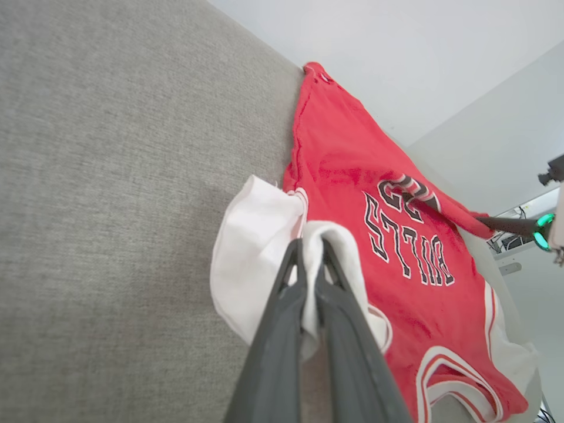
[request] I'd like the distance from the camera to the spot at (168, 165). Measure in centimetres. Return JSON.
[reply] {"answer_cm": 16.0}
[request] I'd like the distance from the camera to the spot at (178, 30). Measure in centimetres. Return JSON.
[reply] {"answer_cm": 21.8}
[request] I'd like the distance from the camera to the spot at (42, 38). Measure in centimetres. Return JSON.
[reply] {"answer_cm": 15.0}
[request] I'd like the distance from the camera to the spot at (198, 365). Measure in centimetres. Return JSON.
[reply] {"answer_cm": 13.2}
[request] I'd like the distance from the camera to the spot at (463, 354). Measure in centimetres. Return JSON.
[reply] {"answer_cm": 26.5}
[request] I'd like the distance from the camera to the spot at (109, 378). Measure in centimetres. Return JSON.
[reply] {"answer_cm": 11.4}
